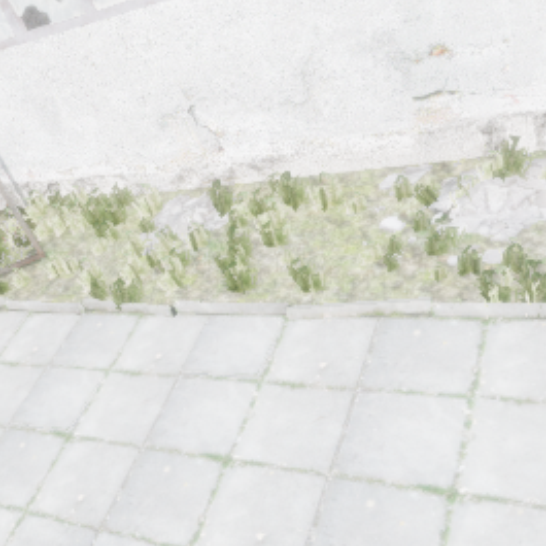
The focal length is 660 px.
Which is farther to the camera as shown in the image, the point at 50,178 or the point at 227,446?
the point at 50,178

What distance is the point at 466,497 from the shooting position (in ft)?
17.6

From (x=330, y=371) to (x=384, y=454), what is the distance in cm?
116

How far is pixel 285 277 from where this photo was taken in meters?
8.19

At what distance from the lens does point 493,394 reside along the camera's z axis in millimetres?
6110

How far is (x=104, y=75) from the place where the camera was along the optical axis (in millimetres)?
9647

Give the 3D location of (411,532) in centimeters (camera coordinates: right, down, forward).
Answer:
(106, 206, 523)

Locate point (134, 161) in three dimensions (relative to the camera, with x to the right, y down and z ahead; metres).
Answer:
(-2.24, -1.71, 10.53)

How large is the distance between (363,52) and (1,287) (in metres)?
5.96

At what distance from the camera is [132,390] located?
732cm

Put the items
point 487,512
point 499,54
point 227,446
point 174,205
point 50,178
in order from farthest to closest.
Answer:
point 50,178
point 174,205
point 499,54
point 227,446
point 487,512

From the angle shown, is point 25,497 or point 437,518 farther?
point 25,497

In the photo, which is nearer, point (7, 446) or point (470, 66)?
point (7, 446)

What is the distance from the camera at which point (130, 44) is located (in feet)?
30.2

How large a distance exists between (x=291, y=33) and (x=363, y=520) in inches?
229

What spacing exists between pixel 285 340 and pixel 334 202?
242 cm

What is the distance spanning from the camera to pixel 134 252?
29.4ft

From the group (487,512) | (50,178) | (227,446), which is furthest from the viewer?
(50,178)

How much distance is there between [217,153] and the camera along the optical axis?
32.8 feet

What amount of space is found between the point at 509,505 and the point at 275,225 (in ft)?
15.0

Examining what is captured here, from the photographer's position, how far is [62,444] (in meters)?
6.92

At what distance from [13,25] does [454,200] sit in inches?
257

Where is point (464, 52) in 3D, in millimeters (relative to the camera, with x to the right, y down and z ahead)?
(1983, -2329, 8234)
